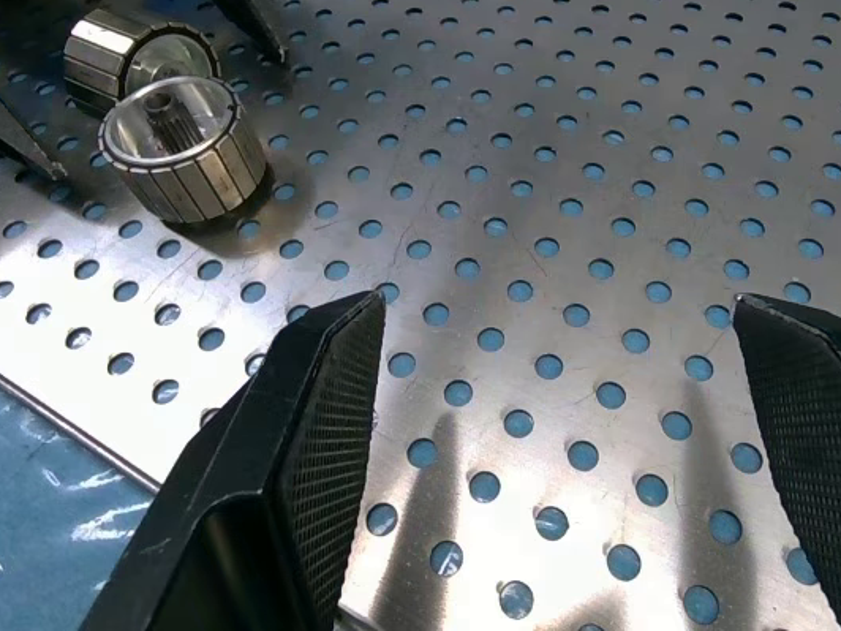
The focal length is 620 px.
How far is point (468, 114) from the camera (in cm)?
20.1
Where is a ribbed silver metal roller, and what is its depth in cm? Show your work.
Location: (176, 139)
Opposite edges: (150, 86), (215, 216)
Span in pixels = sqrt((215 - 150)**2 + (216 - 86)**2) = 145 px
Actual span ~ 4.0 cm
Depth = focal length * actual span / span in pixels = 620 * 4.0 / 145 = 17.1 cm
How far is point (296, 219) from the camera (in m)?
0.18
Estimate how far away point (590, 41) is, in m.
0.22
